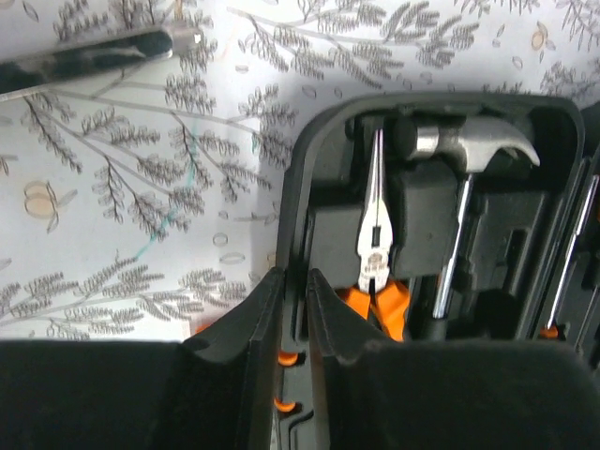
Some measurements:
[request] Would tapping the hammer located at [470, 141] from the left move it closer to the middle of the image?
[reply] no
[request] Scrolling through this picture from its lower end, which of the pliers located at [380, 294] or the hammer located at [470, 141] do you come across first?
[reply] the pliers
[request] Laying a cloth over one half of the frame, right or left, which half leaves the hammer located at [470, 141] covered?
[reply] right
